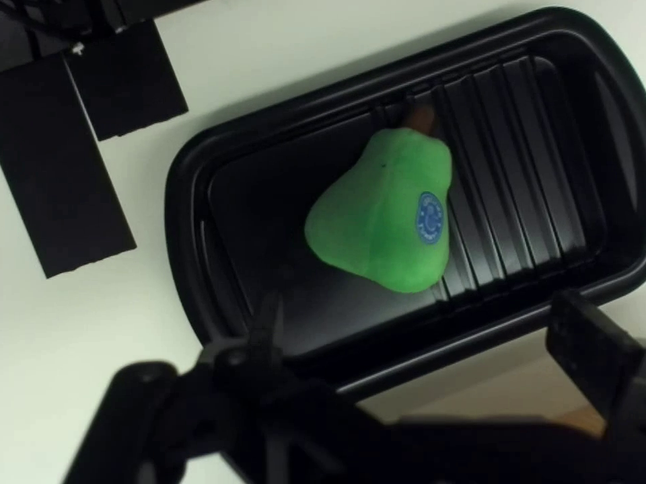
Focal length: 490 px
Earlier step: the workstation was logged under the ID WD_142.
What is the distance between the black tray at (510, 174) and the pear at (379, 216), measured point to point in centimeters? 10.4
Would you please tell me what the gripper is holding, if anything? Nothing, it appears empty
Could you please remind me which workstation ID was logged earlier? WD_142
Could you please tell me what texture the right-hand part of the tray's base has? Parallel raised ridges
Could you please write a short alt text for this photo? A robot gripper hovers near a plush toy in a tray on a pale surface.
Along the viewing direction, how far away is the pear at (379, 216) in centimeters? 21.1
